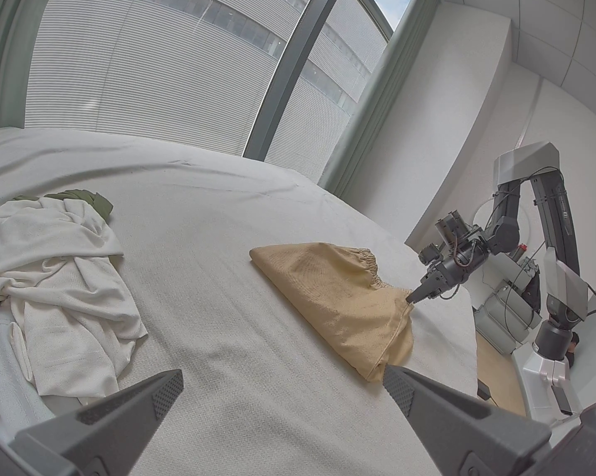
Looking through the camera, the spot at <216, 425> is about 12 centimetres away.
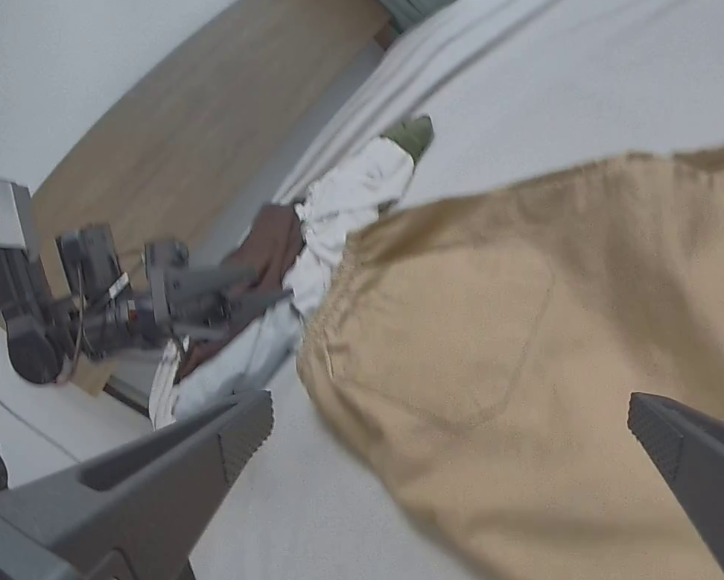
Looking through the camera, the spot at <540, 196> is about 24 centimetres away.
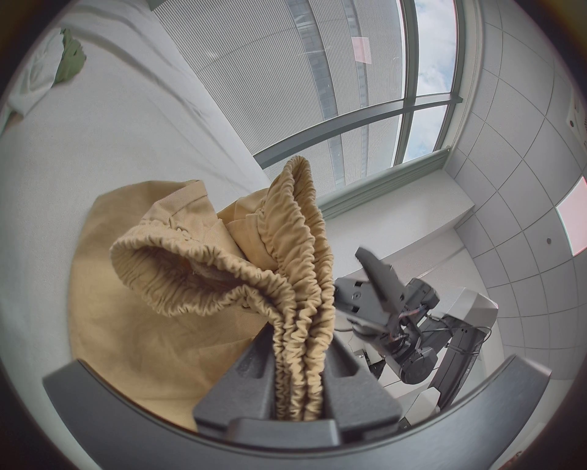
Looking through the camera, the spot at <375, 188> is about 180 centimetres away.
